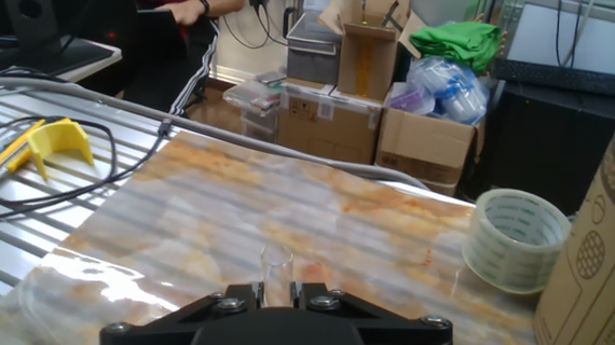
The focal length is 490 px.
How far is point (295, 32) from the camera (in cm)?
179.8
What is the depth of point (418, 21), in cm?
180.9
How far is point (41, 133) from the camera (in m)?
0.632
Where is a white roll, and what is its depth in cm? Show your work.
Location: (518, 226)
Endpoints: (493, 284), (532, 195)
Apparent size = √((532 − 493)² + (284 − 195)²) = 97 px
Physical size ≈ 10.7 cm
Depth = focal length × physical size / apparent size = 490 × 10.7 / 97 = 54.1 cm
